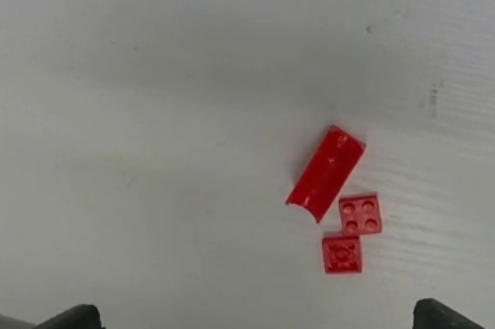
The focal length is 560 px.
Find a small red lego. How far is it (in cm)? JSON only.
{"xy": [362, 218], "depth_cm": 23.0}
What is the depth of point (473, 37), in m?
0.193
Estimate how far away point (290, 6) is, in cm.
20.2
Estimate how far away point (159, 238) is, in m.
0.257
